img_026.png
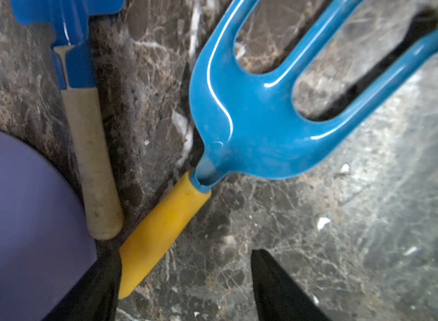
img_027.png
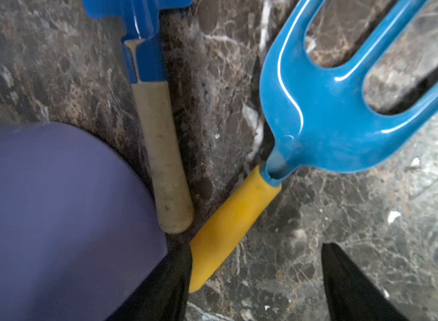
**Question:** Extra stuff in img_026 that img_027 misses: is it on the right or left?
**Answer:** Right.

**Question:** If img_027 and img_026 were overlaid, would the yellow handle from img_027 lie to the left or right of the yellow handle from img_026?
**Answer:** Right.

